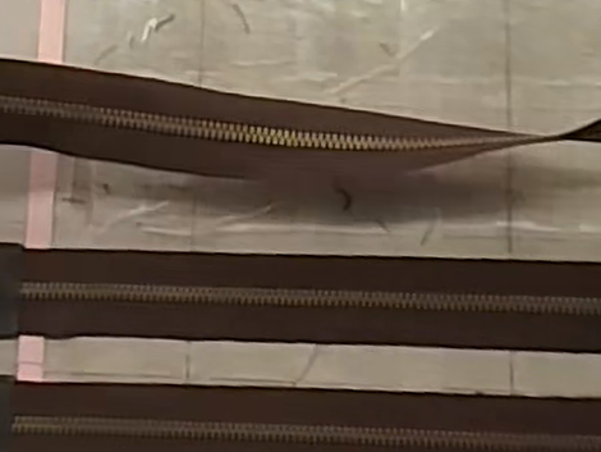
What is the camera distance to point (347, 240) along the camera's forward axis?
361 millimetres

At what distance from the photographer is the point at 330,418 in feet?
1.173

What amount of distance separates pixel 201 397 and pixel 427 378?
83 mm

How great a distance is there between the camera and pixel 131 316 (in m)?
0.360

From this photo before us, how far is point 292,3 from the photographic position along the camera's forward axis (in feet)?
1.204

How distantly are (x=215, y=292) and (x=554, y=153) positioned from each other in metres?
0.138

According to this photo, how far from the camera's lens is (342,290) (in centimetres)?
36.1

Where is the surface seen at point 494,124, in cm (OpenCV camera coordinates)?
(7.3, -3.9, 36.4)

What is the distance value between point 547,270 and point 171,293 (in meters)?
0.140

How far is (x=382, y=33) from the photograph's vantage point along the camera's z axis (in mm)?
366

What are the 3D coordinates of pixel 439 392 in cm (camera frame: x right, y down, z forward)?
(5.0, 6.0, 35.7)

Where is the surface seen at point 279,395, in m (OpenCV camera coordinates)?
(-0.008, 0.062, 0.359)

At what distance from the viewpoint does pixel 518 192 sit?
36.2cm

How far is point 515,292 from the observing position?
14.29 inches

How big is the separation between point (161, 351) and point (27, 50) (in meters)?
0.129

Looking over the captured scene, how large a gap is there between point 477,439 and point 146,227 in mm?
144

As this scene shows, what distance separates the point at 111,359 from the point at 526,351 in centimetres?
15.3

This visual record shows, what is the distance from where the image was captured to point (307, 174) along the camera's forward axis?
14.31 inches
